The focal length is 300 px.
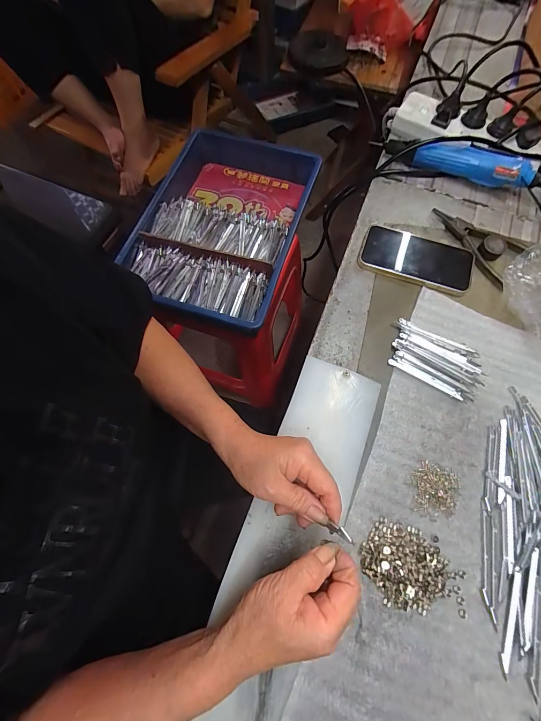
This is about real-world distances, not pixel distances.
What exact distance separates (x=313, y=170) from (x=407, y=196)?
0.234 metres

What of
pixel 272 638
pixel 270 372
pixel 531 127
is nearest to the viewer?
pixel 272 638

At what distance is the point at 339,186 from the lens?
1022mm

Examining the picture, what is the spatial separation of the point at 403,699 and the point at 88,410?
0.357 metres

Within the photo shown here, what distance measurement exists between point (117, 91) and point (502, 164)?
0.846 meters

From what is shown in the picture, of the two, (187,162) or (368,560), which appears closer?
(368,560)

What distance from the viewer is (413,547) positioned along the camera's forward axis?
0.300m

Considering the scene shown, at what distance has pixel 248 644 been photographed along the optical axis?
0.689 feet

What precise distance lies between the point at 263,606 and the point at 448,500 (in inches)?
8.53

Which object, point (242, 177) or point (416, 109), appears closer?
point (416, 109)

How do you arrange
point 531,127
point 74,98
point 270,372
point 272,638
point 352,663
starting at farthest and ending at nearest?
1. point 74,98
2. point 270,372
3. point 531,127
4. point 352,663
5. point 272,638

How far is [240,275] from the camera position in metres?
0.508

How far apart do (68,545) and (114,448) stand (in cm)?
7.2

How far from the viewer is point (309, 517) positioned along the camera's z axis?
0.864ft

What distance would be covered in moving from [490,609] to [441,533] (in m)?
0.071

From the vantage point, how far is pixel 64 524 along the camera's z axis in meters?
0.222

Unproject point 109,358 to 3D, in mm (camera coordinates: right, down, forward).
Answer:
(-134, -2, 254)

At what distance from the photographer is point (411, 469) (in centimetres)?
32.9

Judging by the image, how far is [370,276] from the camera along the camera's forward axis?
0.409 meters

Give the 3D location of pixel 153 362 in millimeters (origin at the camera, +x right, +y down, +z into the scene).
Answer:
(-124, 2, 323)

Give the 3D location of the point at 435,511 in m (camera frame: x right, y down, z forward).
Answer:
(0.170, 0.155, 0.314)

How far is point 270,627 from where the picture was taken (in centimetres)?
20.9

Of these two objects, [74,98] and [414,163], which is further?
[74,98]
